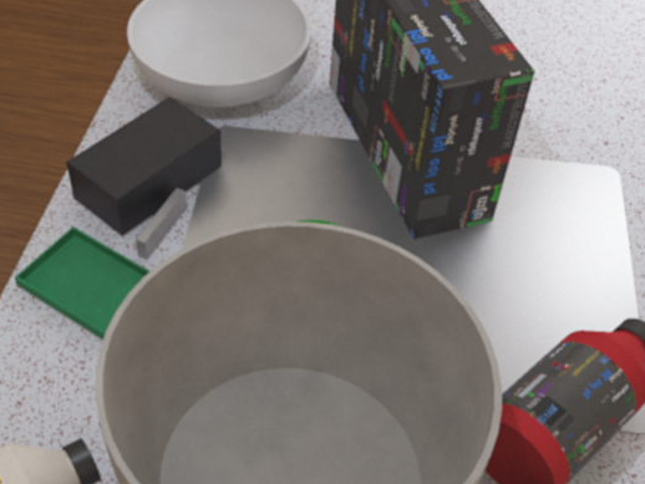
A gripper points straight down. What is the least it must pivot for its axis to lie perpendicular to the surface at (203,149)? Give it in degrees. around 89 deg
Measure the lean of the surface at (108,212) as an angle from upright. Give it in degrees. around 0 deg
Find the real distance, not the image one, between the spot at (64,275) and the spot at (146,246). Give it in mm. around 68 mm
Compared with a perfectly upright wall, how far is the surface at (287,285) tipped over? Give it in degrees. around 7 deg
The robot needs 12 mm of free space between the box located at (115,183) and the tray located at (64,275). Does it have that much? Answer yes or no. yes
